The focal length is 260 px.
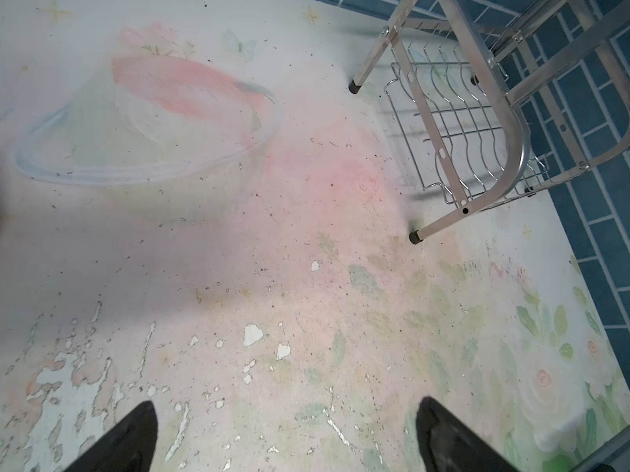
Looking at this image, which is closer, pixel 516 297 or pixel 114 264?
pixel 114 264

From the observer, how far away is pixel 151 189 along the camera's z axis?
24.5cm

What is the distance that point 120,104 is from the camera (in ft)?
0.841

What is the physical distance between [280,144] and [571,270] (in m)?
0.554

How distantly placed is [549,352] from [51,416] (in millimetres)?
599

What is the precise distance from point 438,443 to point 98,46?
402mm

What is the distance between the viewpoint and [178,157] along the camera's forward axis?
266 mm

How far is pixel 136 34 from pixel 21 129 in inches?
6.08

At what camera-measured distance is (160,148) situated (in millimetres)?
260

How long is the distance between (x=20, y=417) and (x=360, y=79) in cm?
48.5

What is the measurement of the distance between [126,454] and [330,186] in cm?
30.5

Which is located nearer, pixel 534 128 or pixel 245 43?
pixel 245 43

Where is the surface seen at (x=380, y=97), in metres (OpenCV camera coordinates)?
(0.098, -0.196, 0.432)

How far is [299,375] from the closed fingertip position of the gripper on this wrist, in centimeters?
17.8

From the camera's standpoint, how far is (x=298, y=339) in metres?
0.264

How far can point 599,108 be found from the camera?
0.554 meters

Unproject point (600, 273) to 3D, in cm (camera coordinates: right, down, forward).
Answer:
(53.4, 6.8, 56.0)

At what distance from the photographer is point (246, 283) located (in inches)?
10.15

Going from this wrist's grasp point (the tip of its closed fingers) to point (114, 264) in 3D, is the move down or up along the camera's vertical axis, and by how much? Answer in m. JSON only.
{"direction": "up", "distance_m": 0.033}

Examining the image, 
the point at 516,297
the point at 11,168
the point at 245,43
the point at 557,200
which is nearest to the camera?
the point at 11,168

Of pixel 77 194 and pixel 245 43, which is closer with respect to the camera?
pixel 77 194

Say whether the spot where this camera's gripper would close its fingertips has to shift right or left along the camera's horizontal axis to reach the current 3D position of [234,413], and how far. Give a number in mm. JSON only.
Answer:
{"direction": "left", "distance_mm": 61}

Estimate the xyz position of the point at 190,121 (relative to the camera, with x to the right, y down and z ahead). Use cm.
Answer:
(-13.7, -11.7, 28.4)

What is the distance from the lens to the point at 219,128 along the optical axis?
29.7cm

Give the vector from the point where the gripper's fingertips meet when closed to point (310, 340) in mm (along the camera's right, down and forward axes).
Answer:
(5, 46, 178)

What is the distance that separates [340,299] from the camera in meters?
0.298

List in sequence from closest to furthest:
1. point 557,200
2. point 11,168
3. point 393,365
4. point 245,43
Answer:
point 11,168, point 393,365, point 245,43, point 557,200
